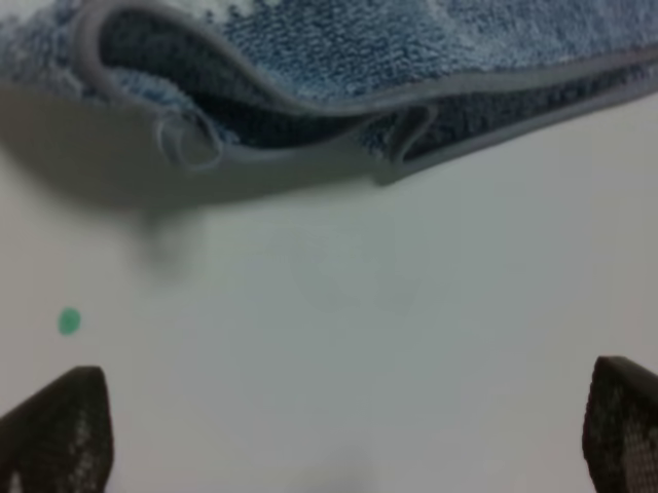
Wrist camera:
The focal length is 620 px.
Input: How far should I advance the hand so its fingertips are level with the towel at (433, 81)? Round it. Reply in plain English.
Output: Along the tool axis, the towel sits beyond the tool tip by 3 inches.
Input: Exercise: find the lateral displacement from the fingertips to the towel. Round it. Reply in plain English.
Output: The left-right offset of the towel with respect to the end effector is 1 inch to the right.
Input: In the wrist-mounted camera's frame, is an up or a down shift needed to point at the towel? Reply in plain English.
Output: In the gripper's camera frame, the direction toward the towel is up.
